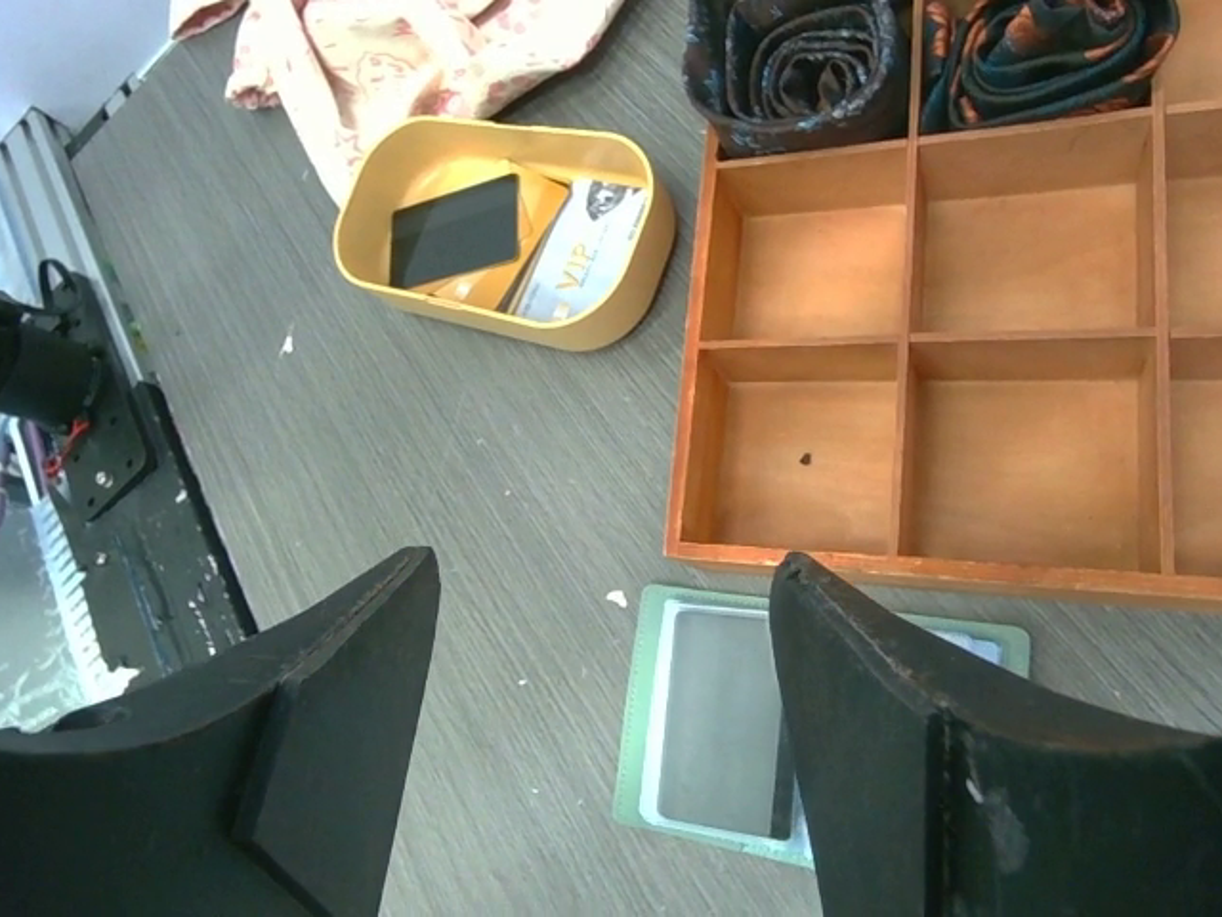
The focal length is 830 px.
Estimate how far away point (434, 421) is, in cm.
45.5
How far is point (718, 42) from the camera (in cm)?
36.2
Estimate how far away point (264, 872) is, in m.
0.078
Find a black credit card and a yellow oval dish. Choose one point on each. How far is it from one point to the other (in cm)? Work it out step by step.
Black credit card: at (453, 234), depth ≈ 46.3 cm
Yellow oval dish: at (436, 148), depth ≈ 46.9 cm
Offset in the image plane ≈ 5.2 cm
Depth offset = 46.9 - 46.3 = 0.6 cm
Total distance = sqrt(offset in the image plane^2 + depth offset^2) = sqrt(5.2^2 + 0.6^2) = 5.2 cm
